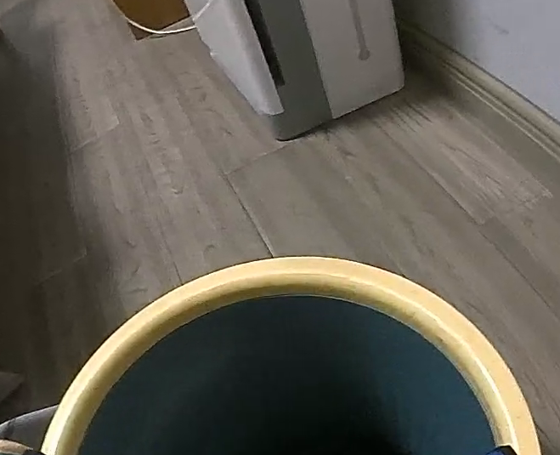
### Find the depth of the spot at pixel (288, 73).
72.4 centimeters

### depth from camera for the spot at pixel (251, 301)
30.1 centimeters

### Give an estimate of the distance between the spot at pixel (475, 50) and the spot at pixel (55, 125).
85.8 centimeters

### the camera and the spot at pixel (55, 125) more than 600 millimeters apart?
yes

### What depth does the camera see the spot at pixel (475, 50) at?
67.6 centimeters

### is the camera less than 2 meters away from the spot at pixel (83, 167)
yes

